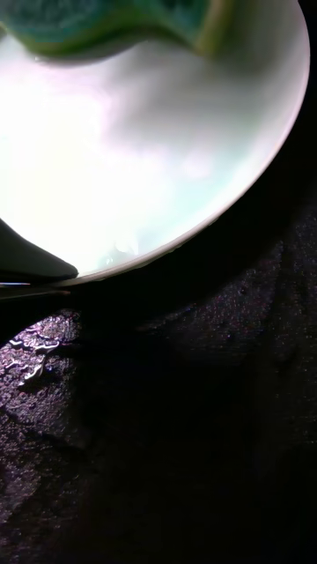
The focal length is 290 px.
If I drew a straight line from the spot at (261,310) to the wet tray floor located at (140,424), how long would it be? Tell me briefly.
About 0.056 m, straight-line.
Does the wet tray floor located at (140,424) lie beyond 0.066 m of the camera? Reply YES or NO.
YES
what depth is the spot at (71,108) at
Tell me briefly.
It's about 0.137 m away.
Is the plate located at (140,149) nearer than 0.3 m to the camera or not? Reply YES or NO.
YES
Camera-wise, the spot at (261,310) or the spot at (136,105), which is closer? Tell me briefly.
The spot at (261,310) sits closer.
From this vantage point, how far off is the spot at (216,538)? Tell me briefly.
It's 0.082 m away.
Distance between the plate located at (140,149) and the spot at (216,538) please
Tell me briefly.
Close to 0.141 m.
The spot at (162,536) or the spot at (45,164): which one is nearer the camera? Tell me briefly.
Going with the spot at (162,536).
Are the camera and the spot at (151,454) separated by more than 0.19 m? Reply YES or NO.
NO
